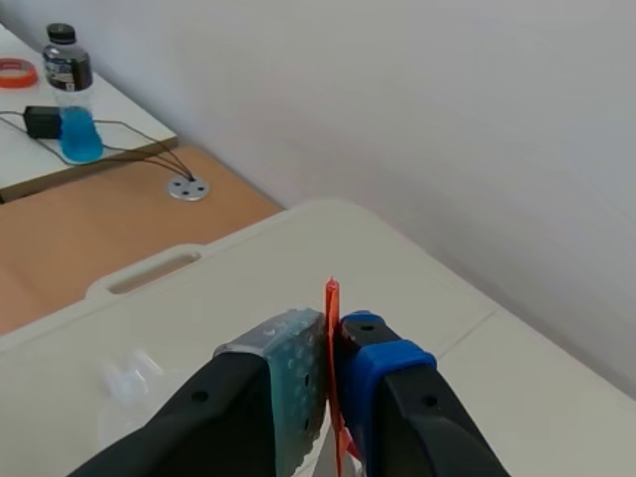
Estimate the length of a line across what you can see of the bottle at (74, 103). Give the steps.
Real span ≈ 22.6 cm
Opposite edges: (59, 24), (86, 161)
Span in pixels = √((86 − 59)² + (161 − 24)²) = 140 px
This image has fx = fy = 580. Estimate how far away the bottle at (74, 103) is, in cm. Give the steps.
Distance = focal length × real span ÷ span in pixels = 580 × 22.6 ÷ 140 = 93.6 cm
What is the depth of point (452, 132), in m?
0.74
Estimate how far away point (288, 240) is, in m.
0.66
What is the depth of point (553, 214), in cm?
69.9
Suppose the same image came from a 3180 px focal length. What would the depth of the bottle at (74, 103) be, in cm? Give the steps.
Distance = focal length × real span ÷ span in pixels = 3180 × 22.6 ÷ 140 = 513.3 cm
